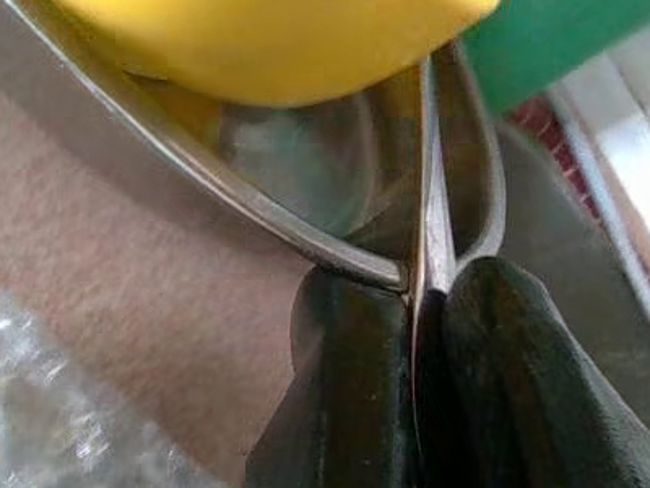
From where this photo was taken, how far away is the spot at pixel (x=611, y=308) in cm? 41.5 centimeters
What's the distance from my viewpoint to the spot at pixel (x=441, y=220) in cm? 10.5 centimeters
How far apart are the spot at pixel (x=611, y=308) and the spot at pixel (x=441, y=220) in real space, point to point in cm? 35.5 centimeters
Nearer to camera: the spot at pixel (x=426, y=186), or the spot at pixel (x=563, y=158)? The spot at pixel (x=426, y=186)
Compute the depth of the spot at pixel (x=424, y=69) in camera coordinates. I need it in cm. 12.2 centimeters
